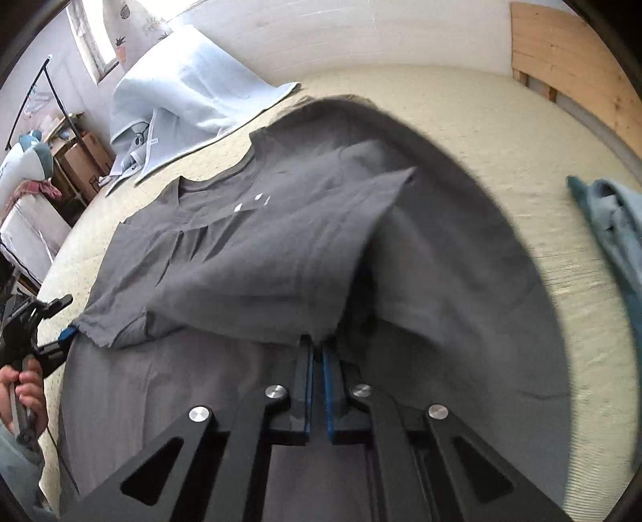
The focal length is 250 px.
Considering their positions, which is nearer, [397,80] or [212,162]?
[212,162]

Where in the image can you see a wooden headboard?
[569, 76]

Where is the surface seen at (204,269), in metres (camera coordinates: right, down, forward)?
(-0.056, -0.004, 0.114)

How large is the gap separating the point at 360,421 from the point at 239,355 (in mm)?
120

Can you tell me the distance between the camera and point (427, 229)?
151 mm

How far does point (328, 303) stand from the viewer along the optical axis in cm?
9.9

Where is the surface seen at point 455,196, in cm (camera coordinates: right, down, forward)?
(9.5, -5.6, 14.4)

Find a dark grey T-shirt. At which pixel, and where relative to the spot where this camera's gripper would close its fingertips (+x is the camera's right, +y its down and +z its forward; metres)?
(249, 257), offset (-0.031, -0.046, -0.024)

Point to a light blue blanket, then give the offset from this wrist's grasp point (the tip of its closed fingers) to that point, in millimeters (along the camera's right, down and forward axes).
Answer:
(188, 96), offset (-372, -561, 363)

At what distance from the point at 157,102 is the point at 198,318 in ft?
2.821

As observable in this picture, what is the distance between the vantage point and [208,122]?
1.667ft

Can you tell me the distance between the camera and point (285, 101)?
0.567 m

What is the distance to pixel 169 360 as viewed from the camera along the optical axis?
0.177 meters

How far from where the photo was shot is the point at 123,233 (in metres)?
0.328

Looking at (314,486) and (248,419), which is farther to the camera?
(314,486)

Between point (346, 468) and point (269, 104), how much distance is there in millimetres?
765

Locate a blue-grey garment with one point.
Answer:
(618, 237)

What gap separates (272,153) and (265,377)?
246 millimetres

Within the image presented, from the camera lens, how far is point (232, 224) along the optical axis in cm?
19.1

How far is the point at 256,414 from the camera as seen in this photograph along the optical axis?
0.064m

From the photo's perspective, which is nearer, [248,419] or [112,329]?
[248,419]
